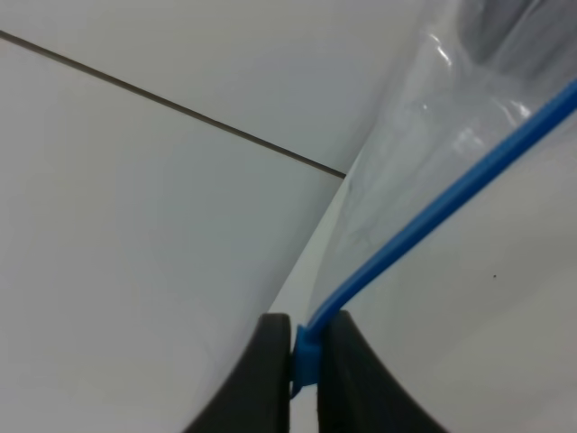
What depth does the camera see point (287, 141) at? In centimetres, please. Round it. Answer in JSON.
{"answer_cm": 31}
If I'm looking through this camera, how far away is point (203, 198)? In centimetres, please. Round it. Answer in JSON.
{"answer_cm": 31}
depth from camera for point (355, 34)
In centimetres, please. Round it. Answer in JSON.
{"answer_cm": 30}
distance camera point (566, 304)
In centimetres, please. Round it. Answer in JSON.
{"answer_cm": 34}
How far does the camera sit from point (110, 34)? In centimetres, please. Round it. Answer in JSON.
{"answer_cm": 28}
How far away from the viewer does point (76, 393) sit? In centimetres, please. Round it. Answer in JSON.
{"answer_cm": 32}
